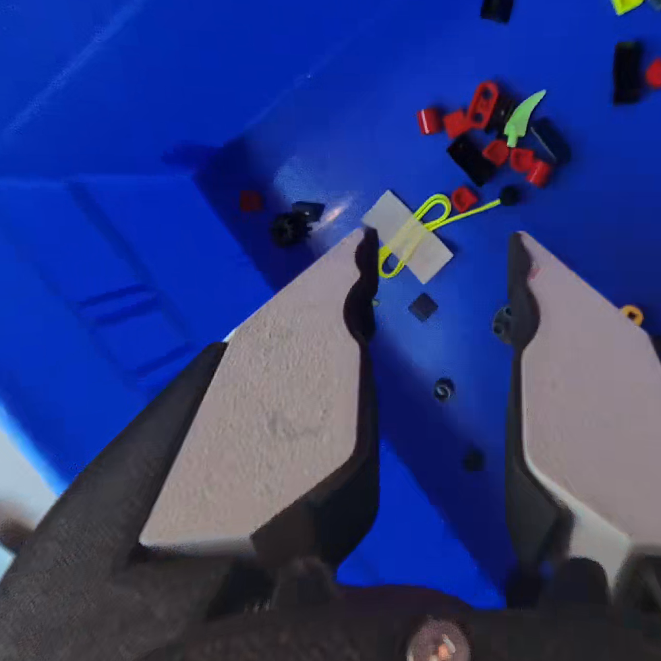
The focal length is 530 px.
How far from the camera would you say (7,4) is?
0.373ft

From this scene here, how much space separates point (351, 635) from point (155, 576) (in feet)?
0.08

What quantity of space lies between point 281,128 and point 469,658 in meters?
0.18

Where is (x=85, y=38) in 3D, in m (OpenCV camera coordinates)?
(-0.053, -0.067, 0.130)

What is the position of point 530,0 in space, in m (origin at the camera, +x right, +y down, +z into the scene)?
(0.065, -0.107, 0.153)

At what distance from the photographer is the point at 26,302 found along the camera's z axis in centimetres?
15.2

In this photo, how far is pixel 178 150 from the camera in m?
0.19

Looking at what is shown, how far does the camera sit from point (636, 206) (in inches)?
6.23

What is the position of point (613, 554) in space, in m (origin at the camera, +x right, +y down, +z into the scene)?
(0.034, 0.027, 0.060)

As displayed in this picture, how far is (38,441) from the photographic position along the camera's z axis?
13.9 cm

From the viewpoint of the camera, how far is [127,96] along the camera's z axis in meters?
0.16

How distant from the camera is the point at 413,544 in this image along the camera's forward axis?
0.20m

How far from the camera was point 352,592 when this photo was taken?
17.3cm

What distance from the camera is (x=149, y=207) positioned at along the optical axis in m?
0.20
